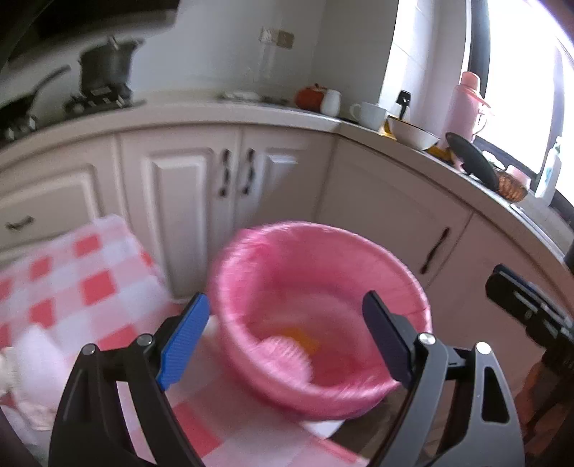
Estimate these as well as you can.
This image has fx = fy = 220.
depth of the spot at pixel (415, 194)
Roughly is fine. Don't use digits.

forty-three centimetres

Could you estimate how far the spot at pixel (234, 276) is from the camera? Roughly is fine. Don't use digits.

twenty-three centimetres

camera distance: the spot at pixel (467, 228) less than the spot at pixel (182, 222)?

yes

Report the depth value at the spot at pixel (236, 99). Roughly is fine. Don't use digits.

seventy-nine centimetres

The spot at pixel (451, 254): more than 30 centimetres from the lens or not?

yes

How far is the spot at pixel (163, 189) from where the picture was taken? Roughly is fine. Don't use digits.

forty-six centimetres

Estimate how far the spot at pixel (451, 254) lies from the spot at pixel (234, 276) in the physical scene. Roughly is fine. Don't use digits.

forty-three centimetres

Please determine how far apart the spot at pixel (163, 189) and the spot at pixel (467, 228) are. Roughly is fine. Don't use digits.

sixty-seven centimetres

